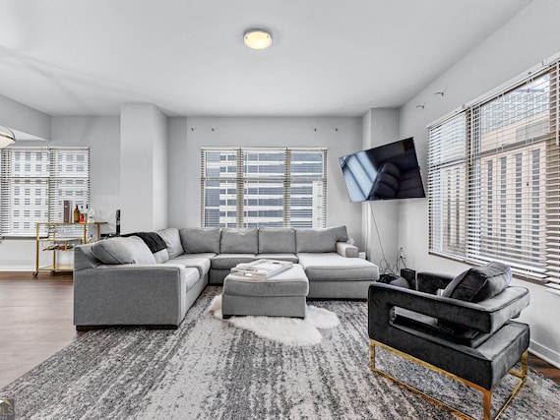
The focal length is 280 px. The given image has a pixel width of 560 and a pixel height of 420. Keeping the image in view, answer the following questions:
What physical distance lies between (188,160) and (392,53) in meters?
3.46

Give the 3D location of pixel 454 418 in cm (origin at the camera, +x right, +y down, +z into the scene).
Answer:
(93, 112, 155)

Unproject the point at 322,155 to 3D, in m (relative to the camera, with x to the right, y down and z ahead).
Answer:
(0.74, -0.96, 5.01)

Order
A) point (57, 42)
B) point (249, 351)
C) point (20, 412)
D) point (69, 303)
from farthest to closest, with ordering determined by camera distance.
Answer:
point (69, 303) → point (57, 42) → point (249, 351) → point (20, 412)

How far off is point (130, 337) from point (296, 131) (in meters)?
3.93

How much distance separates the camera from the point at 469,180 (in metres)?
2.94

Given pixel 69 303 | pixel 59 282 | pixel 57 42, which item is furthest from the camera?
pixel 59 282

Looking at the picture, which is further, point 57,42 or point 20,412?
point 57,42

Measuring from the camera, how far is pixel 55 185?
4.81 m

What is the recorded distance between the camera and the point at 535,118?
225cm

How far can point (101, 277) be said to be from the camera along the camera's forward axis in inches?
100

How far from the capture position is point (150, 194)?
4.24 metres

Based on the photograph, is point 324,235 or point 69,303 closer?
point 69,303

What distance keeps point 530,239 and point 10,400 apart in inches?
146

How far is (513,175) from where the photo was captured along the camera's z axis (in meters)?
2.45

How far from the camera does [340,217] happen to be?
16.4ft

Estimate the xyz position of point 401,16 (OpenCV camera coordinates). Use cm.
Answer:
(100, -161, 238)

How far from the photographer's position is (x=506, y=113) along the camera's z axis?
2516 mm

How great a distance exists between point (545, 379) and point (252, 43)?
340 centimetres

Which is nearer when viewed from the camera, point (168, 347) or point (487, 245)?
point (168, 347)

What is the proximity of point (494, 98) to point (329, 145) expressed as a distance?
8.49ft

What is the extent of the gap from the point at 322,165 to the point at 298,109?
3.46 ft

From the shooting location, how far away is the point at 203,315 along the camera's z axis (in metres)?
2.94
